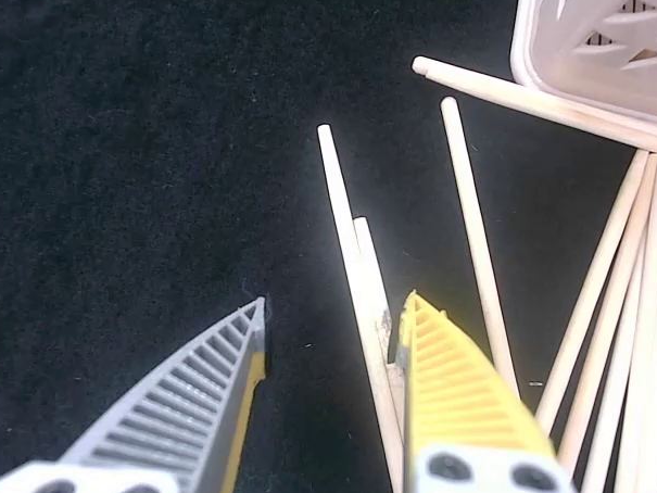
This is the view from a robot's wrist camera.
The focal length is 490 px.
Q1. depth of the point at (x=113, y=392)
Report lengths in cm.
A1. 15.5 cm.

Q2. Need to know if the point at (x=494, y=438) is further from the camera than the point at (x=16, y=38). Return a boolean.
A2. False

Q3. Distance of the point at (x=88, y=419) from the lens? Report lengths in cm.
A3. 15.3 cm.

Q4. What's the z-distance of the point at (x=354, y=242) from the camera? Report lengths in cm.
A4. 17.0 cm.

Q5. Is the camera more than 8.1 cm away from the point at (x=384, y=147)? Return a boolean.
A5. True

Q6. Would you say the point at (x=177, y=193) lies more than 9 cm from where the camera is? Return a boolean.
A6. True

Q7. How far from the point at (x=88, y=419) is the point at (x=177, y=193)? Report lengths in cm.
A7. 7.7 cm.

